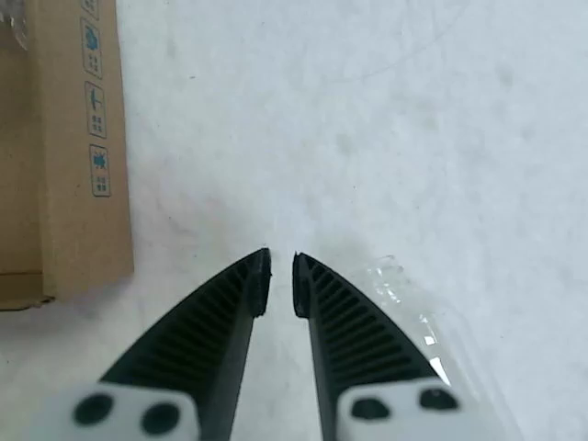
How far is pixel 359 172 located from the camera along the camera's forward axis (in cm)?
17.2

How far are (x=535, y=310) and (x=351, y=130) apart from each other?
0.102 m

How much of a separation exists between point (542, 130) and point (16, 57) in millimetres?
225

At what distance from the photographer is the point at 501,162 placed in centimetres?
16.6

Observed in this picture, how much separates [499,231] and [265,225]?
0.095m

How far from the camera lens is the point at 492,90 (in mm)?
167

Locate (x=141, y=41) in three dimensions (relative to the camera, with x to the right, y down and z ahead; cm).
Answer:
(-7.2, -7.9, 18.3)

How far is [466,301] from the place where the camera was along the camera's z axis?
0.551 feet

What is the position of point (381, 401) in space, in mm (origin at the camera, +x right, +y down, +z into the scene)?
(14, 34, 77)

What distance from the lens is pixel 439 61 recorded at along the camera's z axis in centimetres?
16.9

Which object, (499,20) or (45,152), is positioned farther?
(499,20)

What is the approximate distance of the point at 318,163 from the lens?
17.4 centimetres

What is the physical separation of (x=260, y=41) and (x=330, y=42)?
3.0 cm

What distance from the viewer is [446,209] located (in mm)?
168

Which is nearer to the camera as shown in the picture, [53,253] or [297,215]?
[53,253]

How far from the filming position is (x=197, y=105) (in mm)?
181

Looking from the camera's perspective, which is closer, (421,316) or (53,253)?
(53,253)

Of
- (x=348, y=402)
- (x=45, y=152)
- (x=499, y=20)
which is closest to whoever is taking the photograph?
(x=348, y=402)

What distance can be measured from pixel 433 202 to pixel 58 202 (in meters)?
0.134

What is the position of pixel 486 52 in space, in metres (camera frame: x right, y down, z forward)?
(0.074, -0.068, 0.168)

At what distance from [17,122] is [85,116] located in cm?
6.0

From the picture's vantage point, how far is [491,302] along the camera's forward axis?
0.167m

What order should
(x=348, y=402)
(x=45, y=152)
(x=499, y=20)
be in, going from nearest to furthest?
(x=348, y=402)
(x=45, y=152)
(x=499, y=20)
